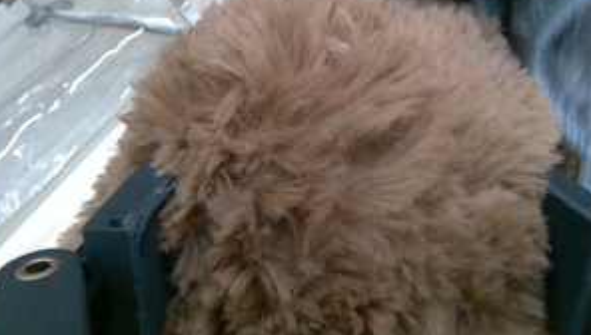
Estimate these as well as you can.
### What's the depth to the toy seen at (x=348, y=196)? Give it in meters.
About 0.070 meters.

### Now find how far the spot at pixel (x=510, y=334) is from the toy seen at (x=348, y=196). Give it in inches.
About 1.4 inches.

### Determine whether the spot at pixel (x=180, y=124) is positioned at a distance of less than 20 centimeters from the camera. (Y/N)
Y.

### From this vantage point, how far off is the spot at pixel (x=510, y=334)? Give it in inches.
About 2.9 inches.

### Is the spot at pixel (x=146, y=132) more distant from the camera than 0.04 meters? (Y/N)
Y.

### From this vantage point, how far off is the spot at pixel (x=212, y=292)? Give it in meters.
About 0.072 meters.

